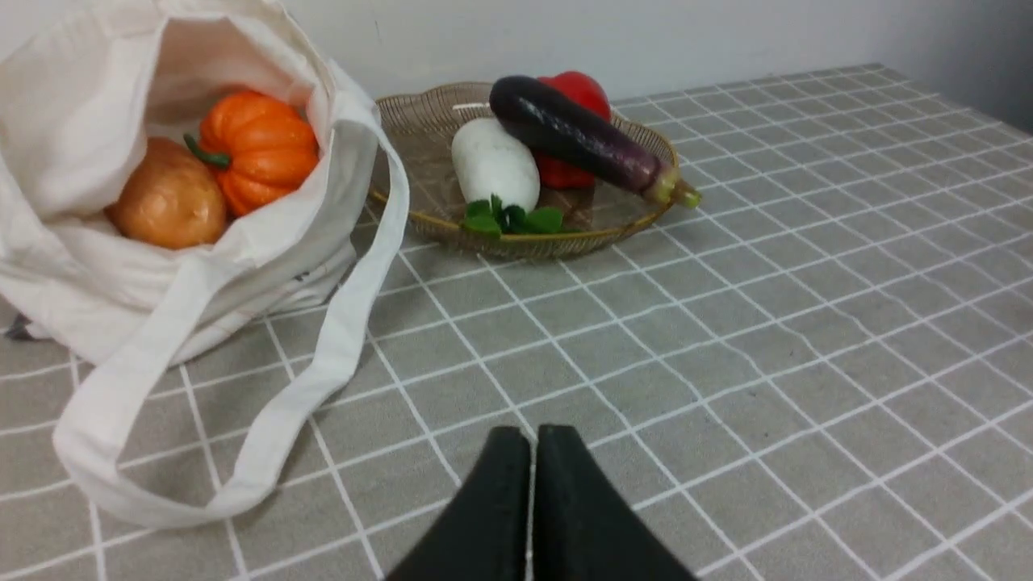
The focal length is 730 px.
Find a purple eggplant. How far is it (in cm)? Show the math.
Position in the image: (574, 132)
Endpoints: (492, 86), (672, 200)
Apparent size = sqrt((672 - 492)^2 + (200 - 86)^2) = 213 px
Actual size ≈ 14.7 cm
Depth = focal length * actual size / apparent size = 730 * 14.7 / 213 = 50.4 cm
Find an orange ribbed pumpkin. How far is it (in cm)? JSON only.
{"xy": [258, 150], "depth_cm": 44.1}
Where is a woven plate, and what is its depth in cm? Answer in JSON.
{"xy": [412, 129], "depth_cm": 58.9}
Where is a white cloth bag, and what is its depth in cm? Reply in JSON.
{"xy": [73, 265], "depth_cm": 34.4}
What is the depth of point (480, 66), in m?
0.623
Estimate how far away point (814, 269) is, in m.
0.516
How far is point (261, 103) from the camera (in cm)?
45.2
